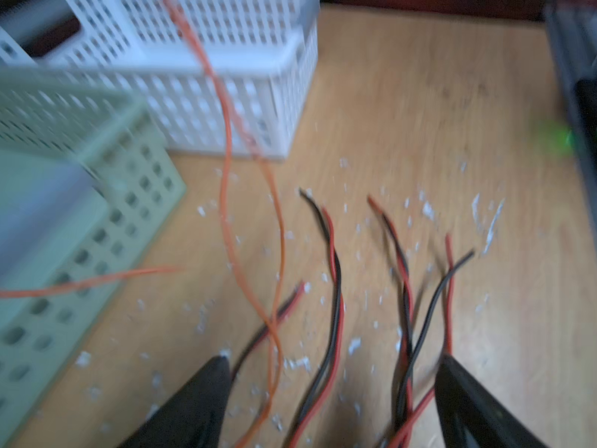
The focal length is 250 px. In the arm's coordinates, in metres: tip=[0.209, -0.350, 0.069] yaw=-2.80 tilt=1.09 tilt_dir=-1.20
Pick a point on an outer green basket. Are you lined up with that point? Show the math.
Outer green basket: at (33, 123)
Where the gripper would land if lowered straight down: (334, 390)
Error right in the picture ≈ -0.258 m
Error up in the picture ≈ 0.186 m
Picture right, in the arm's axes = (cos(yaw), sin(yaw)) = (cos(-2.80), sin(-2.80)) = (-0.942, -0.335)
Picture up, in the arm's axes = (-sin(yaw), cos(yaw)) = (0.335, -0.942)
Move = error right × picture right + error up × picture up = -0.258 × (-0.942, -0.335) + 0.186 × (0.335, -0.942) = (0.305, -0.089) m
Goal = tip + move = (0.209, -0.350) + (0.305, -0.089) = (0.514, -0.439) m
Length of the move = √(0.305² + (-0.089)²) = 0.318 m
Lined up (within 0.02 m)? 0.318 ≥ 0.02, so no
